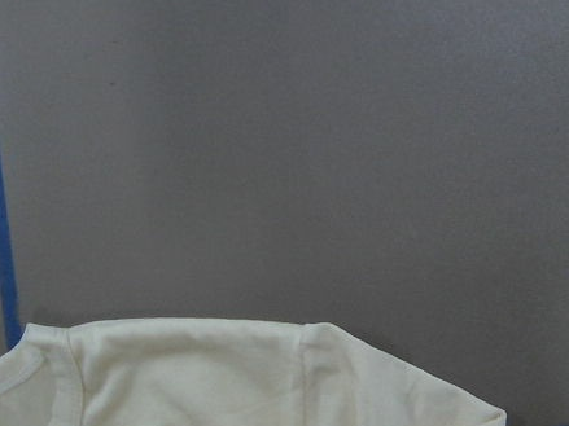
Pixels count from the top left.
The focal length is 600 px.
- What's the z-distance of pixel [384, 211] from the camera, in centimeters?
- Looks like 25.4 cm.
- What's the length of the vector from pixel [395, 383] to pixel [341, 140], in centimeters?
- Roughly 10.5 cm.
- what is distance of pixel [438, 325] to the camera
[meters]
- Depth: 0.244 m.
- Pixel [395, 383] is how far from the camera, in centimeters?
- Pixel [395, 383] sits about 23.9 cm away.
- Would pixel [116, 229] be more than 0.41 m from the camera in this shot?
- No.
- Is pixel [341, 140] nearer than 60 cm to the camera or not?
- Yes.
